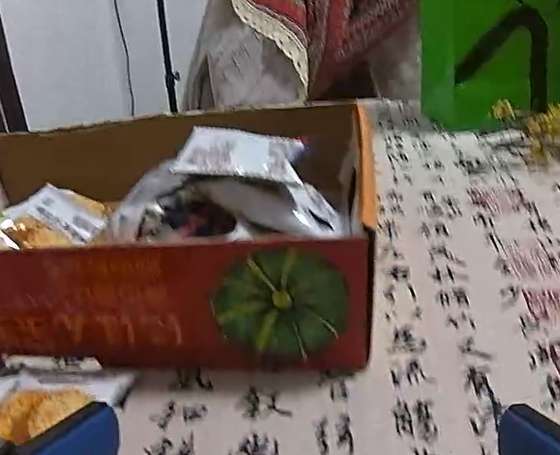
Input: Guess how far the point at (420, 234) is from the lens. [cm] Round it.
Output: 38 cm.
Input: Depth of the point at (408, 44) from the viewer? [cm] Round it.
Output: 118 cm.
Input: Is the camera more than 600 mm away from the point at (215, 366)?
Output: No.
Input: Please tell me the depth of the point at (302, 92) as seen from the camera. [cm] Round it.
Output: 111 cm.
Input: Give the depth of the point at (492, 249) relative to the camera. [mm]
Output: 351 mm.
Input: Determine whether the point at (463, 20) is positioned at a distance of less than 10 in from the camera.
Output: No.
